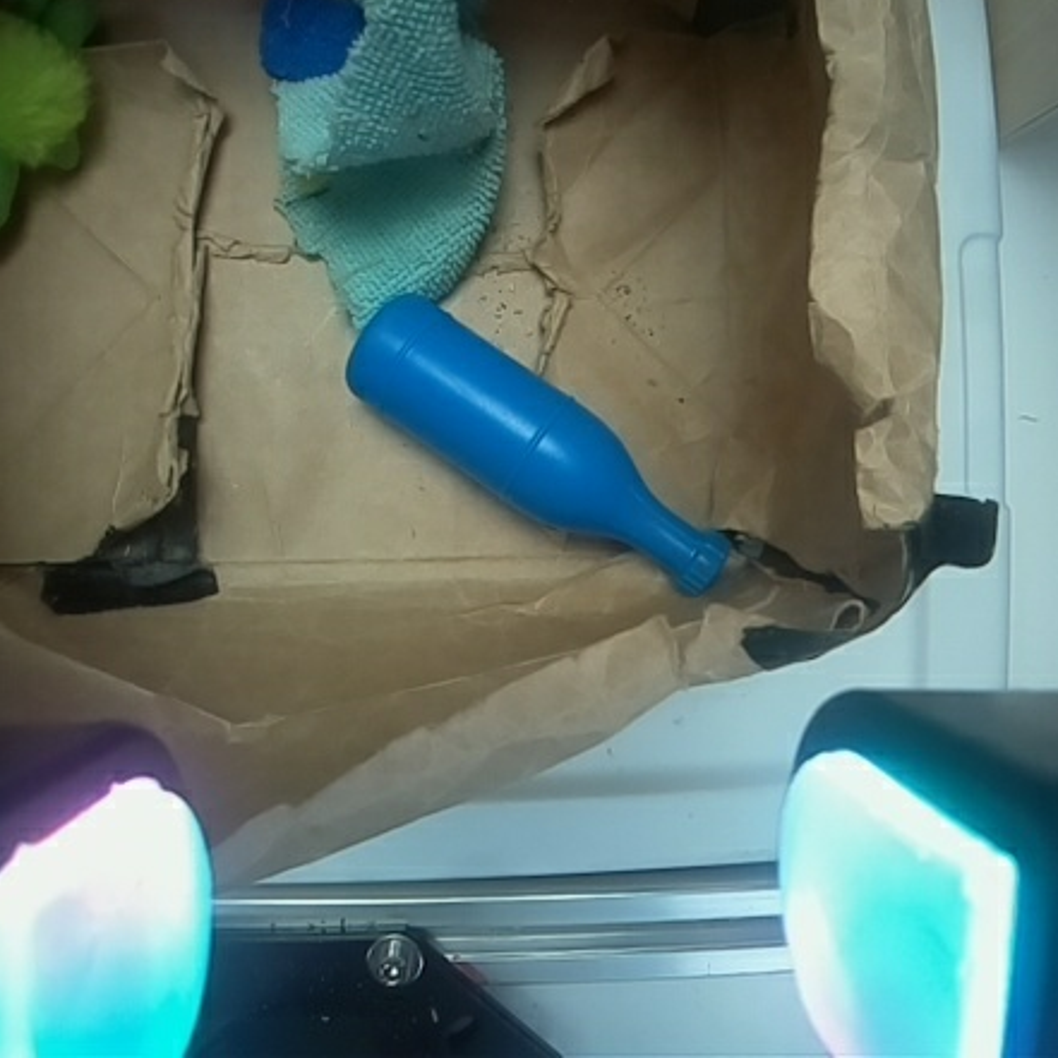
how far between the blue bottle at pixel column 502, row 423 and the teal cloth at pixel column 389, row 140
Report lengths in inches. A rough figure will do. Approx. 3 in.
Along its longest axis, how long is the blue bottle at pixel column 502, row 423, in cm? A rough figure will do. Approx. 11 cm.
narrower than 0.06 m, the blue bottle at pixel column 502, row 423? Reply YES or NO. YES.
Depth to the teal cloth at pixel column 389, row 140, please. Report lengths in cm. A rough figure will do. Approx. 18 cm.
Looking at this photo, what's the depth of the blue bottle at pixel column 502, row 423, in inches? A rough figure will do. Approx. 8 in.
